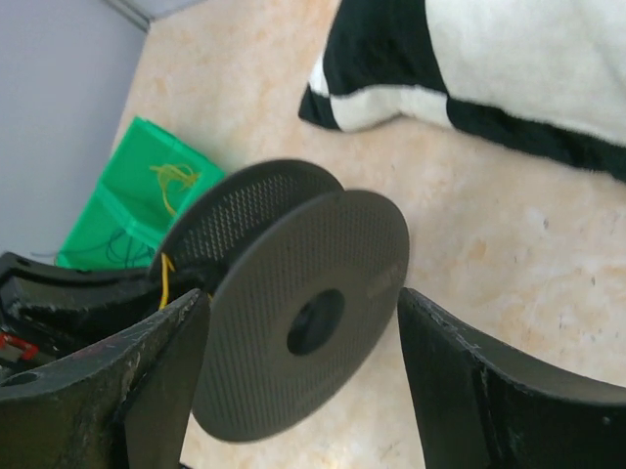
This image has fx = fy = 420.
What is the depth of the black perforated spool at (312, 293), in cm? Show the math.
True size ~ 18.4 cm
Endpoints: (209, 432), (385, 197)
Apparent size = sqrt((385 - 209)**2 + (432 - 197)**2) = 294 px
Depth = focal length * true size / apparent size = 420 * 18.4 / 294 = 26.3 cm
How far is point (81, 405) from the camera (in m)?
0.065
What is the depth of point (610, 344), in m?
0.300
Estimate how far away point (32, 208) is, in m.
0.734
